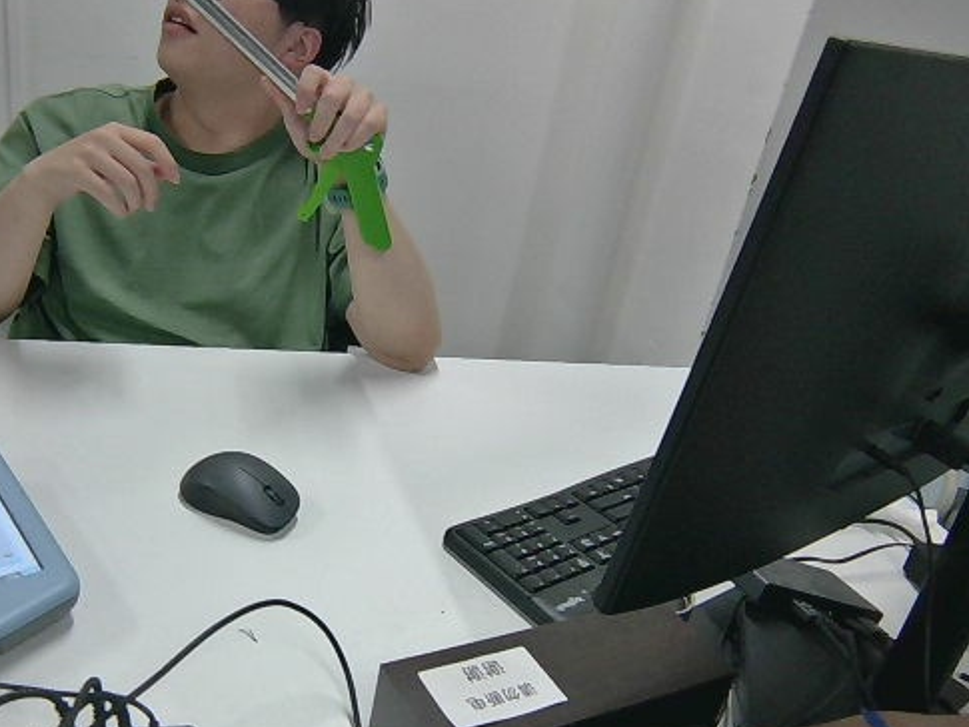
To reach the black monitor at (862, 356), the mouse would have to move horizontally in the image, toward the right.
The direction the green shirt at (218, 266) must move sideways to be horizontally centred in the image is right.
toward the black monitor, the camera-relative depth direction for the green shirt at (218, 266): closer
